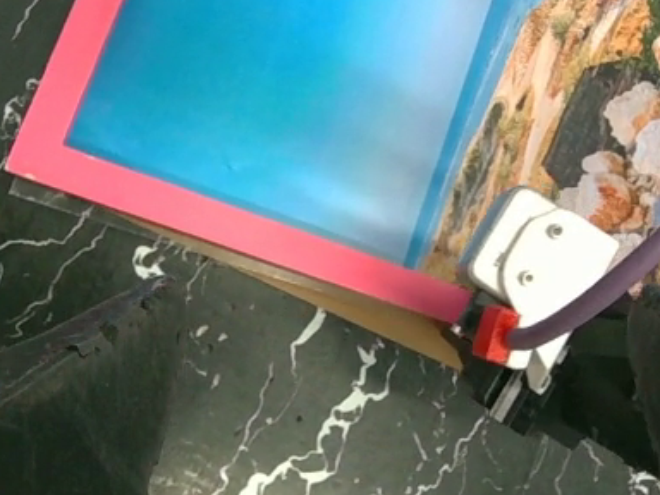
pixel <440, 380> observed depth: 441 millimetres
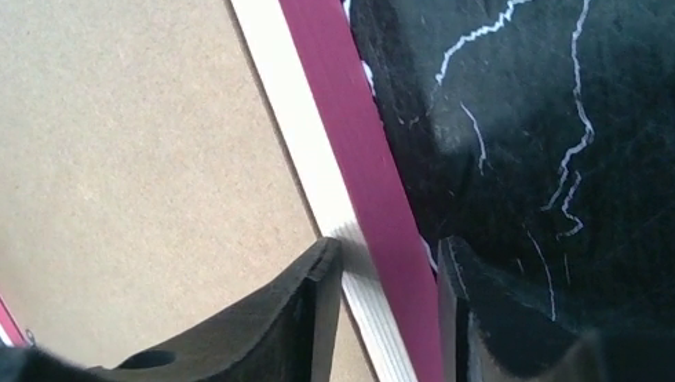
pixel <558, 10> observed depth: 110 millimetres
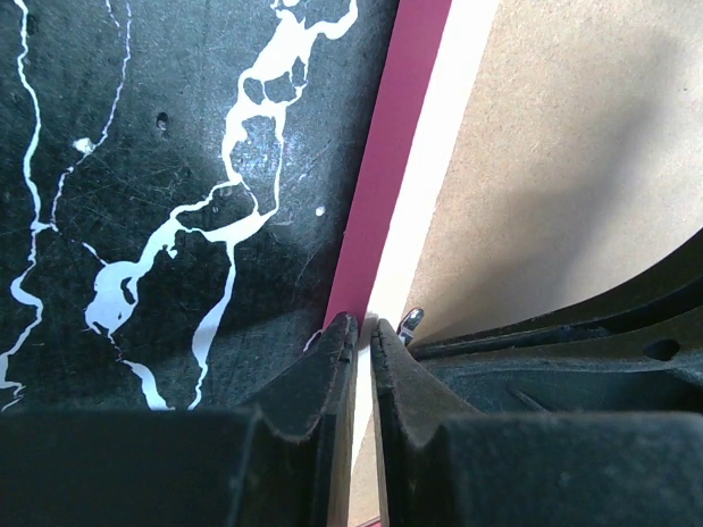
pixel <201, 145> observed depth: 115 millimetres
